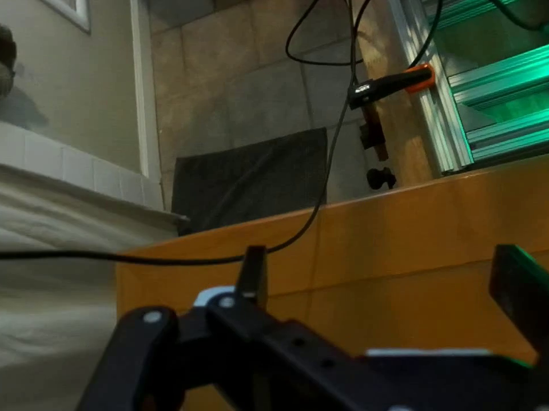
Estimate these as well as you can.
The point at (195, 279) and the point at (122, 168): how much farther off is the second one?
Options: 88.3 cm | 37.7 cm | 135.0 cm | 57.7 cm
88.3 cm
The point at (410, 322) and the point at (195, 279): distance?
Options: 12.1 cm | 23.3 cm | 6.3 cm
23.3 cm
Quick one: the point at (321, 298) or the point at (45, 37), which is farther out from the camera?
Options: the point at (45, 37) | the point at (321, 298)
the point at (45, 37)
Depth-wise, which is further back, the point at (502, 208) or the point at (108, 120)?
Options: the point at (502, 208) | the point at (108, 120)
the point at (108, 120)
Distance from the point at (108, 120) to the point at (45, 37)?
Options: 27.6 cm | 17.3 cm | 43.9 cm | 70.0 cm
27.6 cm
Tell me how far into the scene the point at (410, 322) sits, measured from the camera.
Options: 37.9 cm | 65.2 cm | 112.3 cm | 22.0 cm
37.9 cm
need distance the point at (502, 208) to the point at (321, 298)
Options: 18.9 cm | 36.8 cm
18.9 cm
